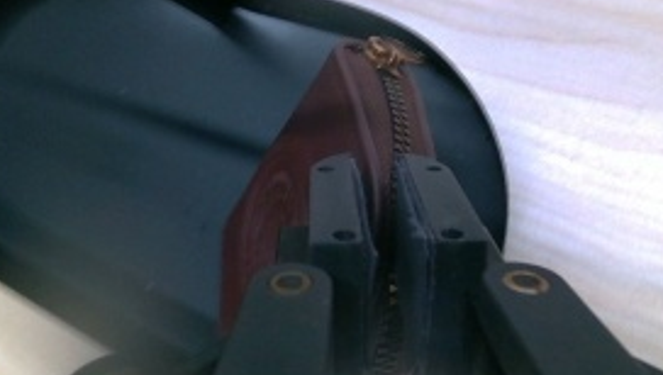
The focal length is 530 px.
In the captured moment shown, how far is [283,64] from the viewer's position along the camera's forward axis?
0.714 ft

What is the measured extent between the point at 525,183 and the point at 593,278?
38 mm

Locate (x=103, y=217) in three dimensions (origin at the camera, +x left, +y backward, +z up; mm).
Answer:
(105, -245, -14)

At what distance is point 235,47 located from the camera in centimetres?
22.7

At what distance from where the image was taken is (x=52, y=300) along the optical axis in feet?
0.761

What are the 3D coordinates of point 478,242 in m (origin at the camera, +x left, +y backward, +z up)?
(-0.022, -0.078, -0.008)

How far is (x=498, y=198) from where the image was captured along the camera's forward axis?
0.614 ft

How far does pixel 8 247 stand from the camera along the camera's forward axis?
0.263 m

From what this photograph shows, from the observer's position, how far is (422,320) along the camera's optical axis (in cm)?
8.1

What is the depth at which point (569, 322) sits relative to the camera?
0.063 m

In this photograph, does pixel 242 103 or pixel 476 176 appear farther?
pixel 242 103

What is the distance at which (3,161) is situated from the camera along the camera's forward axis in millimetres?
270

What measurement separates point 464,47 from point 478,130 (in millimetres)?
33

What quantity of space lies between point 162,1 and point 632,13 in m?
0.195

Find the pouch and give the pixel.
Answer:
(301,161)

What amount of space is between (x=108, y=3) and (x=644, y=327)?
26.1 centimetres

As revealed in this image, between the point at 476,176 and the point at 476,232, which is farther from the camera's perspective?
the point at 476,176

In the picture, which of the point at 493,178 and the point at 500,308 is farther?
the point at 493,178

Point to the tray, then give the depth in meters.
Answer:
(57, 132), 0.258 meters
